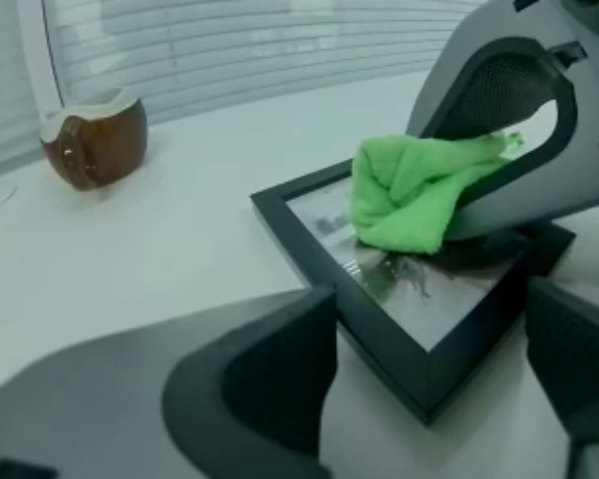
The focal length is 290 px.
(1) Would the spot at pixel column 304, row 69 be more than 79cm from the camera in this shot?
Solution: no
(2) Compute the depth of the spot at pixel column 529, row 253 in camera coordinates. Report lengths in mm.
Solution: 115mm from the camera.
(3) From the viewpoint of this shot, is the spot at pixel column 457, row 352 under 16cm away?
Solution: yes
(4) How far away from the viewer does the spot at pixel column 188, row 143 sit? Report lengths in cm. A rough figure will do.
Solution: Looks like 32cm.
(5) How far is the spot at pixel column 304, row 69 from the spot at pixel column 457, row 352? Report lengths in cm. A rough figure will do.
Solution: Close to 48cm.
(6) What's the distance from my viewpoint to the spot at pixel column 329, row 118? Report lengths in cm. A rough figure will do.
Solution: That's 33cm.
